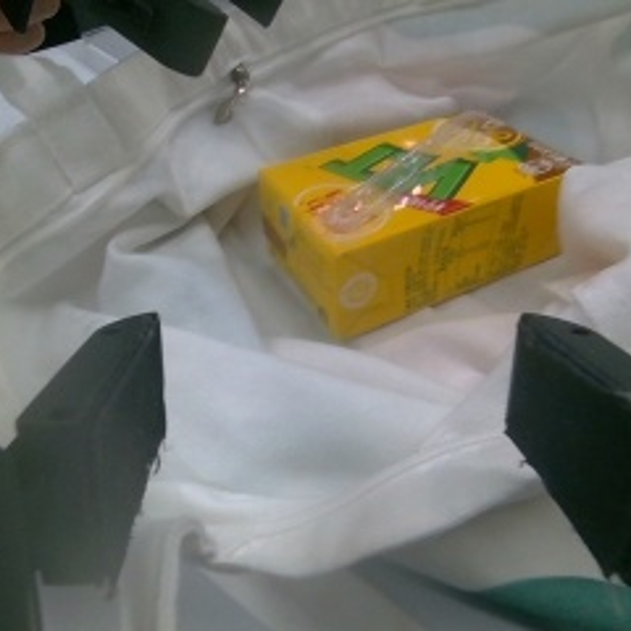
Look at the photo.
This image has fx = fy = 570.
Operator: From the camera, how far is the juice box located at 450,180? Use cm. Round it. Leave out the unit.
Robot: 21
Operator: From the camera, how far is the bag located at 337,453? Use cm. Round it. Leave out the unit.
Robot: 16
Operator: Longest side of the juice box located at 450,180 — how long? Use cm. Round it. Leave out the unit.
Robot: 11
